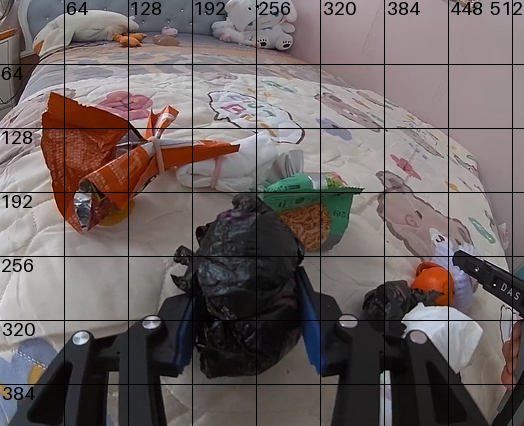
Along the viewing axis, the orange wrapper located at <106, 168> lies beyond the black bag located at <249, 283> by 2.8 centimeters.
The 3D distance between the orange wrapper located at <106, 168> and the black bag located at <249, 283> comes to 10.0 centimeters.
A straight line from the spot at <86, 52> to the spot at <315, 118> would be 94.5 centimeters long.
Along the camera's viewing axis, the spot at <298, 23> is 159.7 centimeters out.
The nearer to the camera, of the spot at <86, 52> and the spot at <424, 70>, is the spot at <86, 52>.
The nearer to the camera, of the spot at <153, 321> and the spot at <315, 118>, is the spot at <153, 321>.
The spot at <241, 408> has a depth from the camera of 8.8 centimeters.
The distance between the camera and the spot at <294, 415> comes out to 9.1 centimeters.
